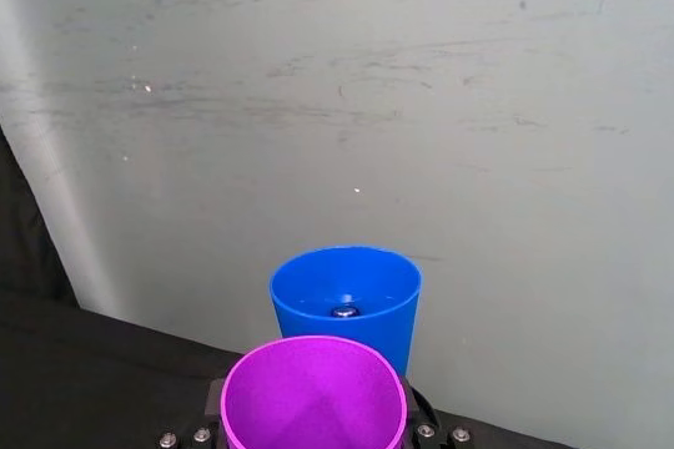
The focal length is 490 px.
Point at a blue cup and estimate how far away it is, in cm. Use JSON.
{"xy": [356, 292], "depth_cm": 23.2}
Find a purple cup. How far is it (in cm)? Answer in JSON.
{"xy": [315, 407], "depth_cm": 15.9}
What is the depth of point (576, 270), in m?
0.568
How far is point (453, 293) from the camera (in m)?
0.659
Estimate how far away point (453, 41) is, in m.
0.519
